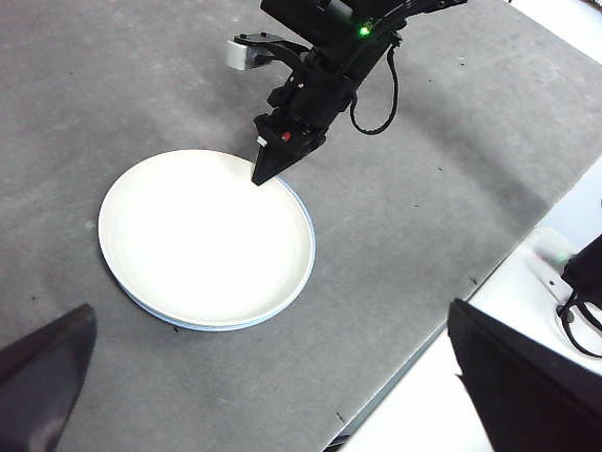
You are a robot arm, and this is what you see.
| range to the white plate (millimetres) | 467 |
| the white plate real width (millimetres) | 207 |
